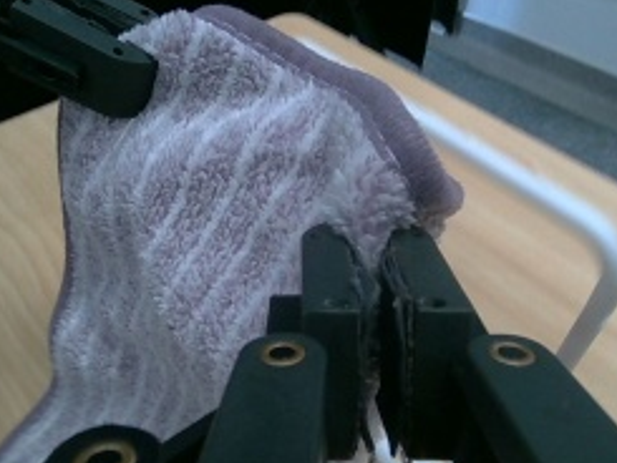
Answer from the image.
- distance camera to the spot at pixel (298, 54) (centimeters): 13.2
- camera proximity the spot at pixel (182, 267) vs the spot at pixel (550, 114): spot at pixel (182, 267)
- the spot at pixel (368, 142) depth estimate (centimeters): 9.8
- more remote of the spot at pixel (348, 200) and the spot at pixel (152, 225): spot at pixel (152, 225)
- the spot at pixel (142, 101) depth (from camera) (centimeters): 16.3
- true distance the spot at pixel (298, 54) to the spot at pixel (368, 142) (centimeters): 4.5
